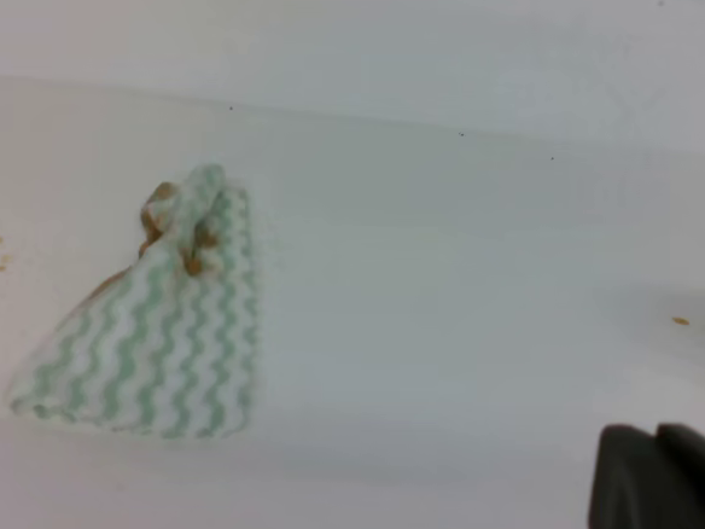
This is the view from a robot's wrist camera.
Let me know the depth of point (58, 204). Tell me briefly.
I'd estimate 44.2 cm.

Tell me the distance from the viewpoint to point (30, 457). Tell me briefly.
Estimated at 30.3 cm.

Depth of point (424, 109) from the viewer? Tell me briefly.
Estimated at 60.0 cm.

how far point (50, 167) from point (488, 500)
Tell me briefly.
It's about 33.7 cm.

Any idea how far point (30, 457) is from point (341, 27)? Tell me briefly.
That's roughly 38.3 cm.

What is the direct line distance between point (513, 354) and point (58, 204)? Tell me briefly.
That's roughly 28.3 cm.

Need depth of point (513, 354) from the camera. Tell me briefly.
It's 42.0 cm away.

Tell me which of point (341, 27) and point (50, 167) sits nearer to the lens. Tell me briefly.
I'd say point (50, 167).

